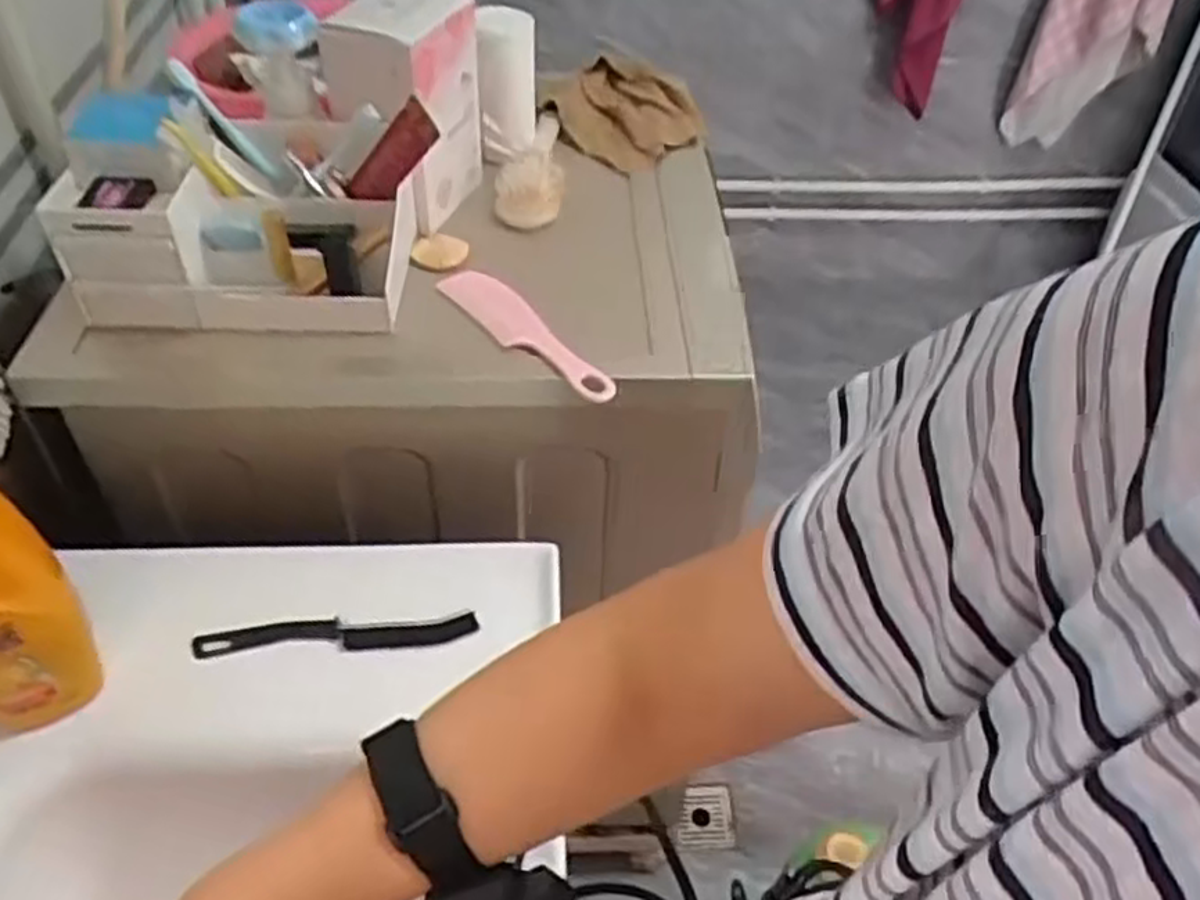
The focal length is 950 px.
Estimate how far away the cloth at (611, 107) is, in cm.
95.2
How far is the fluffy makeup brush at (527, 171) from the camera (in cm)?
90.2
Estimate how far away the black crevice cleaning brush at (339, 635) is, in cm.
71.2
